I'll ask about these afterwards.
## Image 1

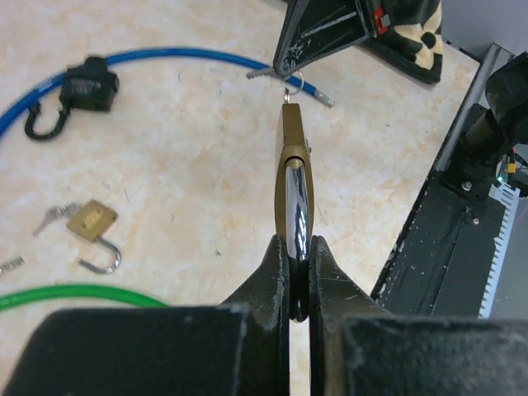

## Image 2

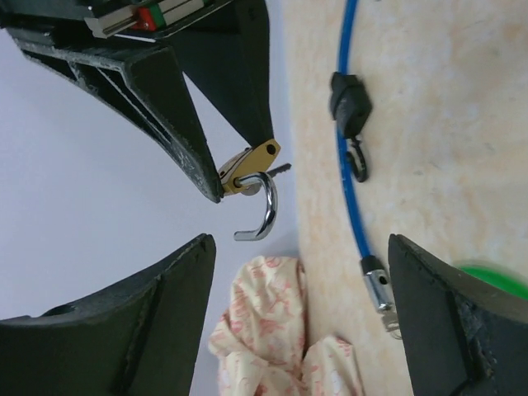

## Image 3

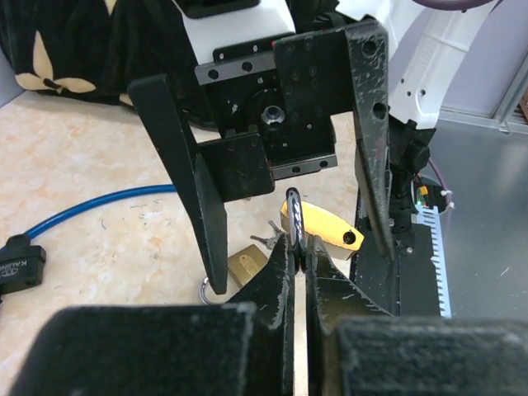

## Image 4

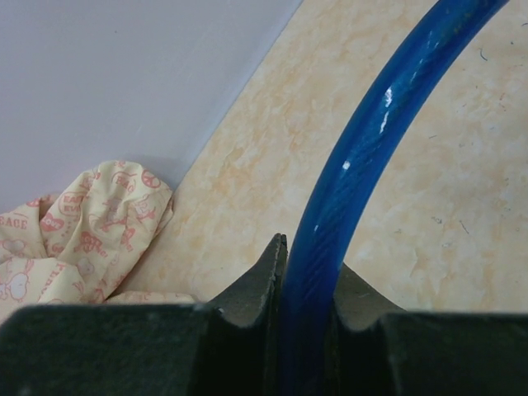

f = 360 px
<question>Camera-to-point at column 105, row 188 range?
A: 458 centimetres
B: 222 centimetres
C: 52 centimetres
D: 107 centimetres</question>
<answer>C</answer>
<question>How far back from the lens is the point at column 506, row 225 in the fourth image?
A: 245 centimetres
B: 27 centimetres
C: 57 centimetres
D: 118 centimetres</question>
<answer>B</answer>
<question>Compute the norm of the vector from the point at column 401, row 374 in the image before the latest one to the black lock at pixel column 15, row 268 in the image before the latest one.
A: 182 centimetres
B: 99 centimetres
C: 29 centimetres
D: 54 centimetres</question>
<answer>D</answer>
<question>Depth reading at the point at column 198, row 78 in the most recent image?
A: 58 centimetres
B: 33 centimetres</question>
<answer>A</answer>
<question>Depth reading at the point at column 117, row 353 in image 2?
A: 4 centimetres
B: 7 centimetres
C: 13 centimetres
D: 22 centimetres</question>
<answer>B</answer>
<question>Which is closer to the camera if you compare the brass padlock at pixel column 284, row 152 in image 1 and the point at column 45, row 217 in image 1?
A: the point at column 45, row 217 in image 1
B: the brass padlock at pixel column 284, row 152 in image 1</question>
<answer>B</answer>
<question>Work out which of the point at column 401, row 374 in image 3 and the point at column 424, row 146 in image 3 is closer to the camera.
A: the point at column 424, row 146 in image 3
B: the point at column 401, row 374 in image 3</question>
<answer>B</answer>
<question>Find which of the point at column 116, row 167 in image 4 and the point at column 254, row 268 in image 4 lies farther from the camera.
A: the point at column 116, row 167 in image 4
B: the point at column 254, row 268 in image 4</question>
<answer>A</answer>
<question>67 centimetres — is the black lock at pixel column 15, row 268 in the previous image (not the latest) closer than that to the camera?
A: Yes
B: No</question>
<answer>A</answer>
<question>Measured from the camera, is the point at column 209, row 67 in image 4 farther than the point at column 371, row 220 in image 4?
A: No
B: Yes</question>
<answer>B</answer>
